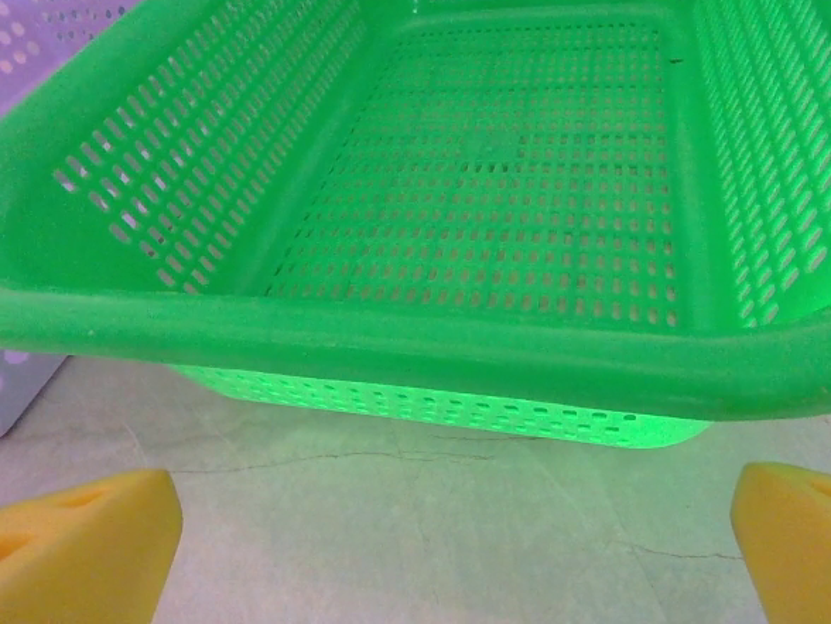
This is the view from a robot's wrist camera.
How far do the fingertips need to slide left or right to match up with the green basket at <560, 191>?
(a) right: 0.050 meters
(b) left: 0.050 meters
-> (a) right: 0.050 meters
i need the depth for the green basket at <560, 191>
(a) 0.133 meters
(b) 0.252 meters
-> (b) 0.252 meters
